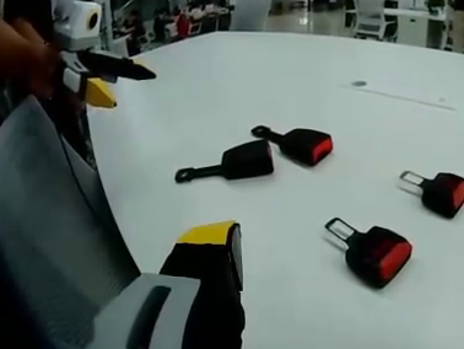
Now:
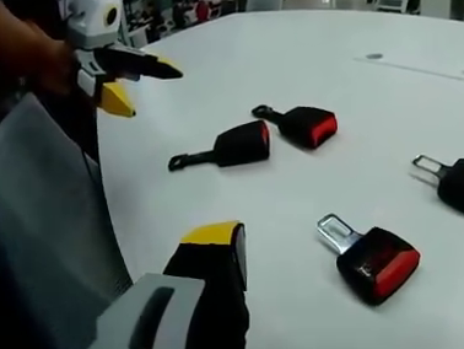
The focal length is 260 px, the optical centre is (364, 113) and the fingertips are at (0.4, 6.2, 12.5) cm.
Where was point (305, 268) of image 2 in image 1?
[312, 264]
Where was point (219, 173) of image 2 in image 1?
[227, 186]
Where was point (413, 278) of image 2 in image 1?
[407, 265]
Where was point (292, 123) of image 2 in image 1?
[292, 143]
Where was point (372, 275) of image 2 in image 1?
[376, 262]
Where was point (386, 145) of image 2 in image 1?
[375, 163]
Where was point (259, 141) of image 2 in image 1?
[265, 158]
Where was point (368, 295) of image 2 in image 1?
[373, 279]
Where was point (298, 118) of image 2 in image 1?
[298, 139]
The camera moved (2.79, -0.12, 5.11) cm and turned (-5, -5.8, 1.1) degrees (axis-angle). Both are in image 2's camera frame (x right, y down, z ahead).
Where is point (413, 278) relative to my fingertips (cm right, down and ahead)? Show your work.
Same point in image 1: (407, 265)
Lens distortion: large, but it has little effect on this depth
Without the rotation = (407, 265) rotated by (5, 5.8, -1.1) degrees = (435, 238)
Disparity in y = 238 - 278 = -40 px
Pixels from centre = 238 - 113 = 125 px
Depth = (focal length * move down - pixels from centre * move ahead) / disparity = (260 * (-0.12) - 125 * 5.11) / (-40) = (-31.2 - 638.75) / (-40) = -669.95 / (-40) = 16.7 cm
Right of the camera ≈ 3.8 cm
Down from the camera ≈ 12.6 cm
From the fingertips = (right, down, depth) - fingertips = (3.8, 12.6, 16.7) - (0.4, 6.2, 12.5) = (3.4, 6.4, 4.2) cm
Between the fingers? no
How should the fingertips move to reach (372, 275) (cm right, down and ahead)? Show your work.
Same point in image 1: (376, 262)
Lens distortion: large, but it has little effect on this depth
Without the rotation = (376, 262) rotated by (5, 5.8, -1.1) degrees = (404, 234)
Disparity in y = 234 - 275 = -41 px
Pixels from centre = 234 - 113 = 121 px
Depth = (focal length * move down - pixels from centre * move ahead) / disparity = (260 * (-0.12) - 121 * 5.11) / (-41) = (-31.2 - 618.31) / (-41) = -649.51 / (-41) = 15.8 cm
Right of the camera ≈ 0.6 cm
Down from the camera ≈ 11.5 cm
From the fingertips = (right, down, depth) - fingertips = (0.6, 11.5, 15.8) - (0.4, 6.2, 12.5) = (0.2, 5.3, 3.3) cm
Between the fingers? no
